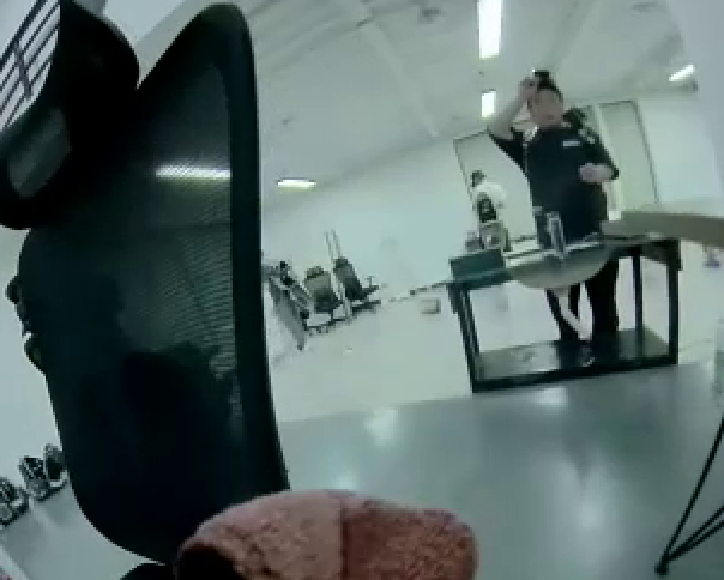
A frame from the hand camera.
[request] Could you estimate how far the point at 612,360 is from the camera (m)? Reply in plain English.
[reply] From the viewpoint of this photo, the point at 612,360 is 1.448 metres away.
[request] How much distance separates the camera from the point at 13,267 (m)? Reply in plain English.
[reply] The point at 13,267 appears at a camera distance of 2.990 metres.
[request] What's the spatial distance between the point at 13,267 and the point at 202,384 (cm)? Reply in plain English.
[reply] The point at 13,267 and the point at 202,384 sit about 442.6 centimetres from each other.
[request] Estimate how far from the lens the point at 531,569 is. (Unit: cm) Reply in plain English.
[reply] The point at 531,569 is at a depth of 63.0 centimetres.
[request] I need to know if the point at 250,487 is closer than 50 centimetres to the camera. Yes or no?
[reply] yes
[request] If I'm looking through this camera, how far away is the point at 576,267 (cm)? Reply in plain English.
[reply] The camera is separated from the point at 576,267 by 147.8 centimetres.
